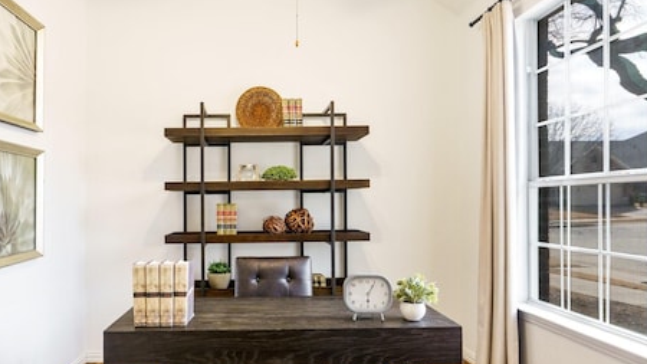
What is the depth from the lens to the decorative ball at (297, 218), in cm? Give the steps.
Opposite edges: (284, 220), (314, 220)
Real size across the line of sight ~ 22.5 cm
Size in pixels = 314 - 284 = 30 px
Focal length ~ 440 px
Distance = focal length * real size / size in pixels = 440 * 22.5 / 30 = 330.0 cm
